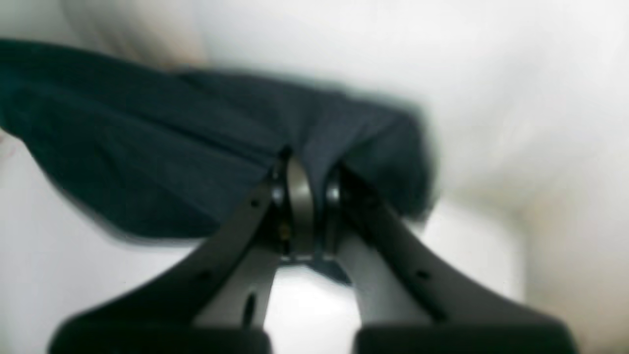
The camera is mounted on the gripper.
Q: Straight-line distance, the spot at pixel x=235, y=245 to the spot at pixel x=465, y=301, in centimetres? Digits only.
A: 5.2
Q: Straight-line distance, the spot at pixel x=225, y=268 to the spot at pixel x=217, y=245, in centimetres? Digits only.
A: 1.0
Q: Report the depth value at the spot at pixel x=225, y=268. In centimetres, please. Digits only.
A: 5.9
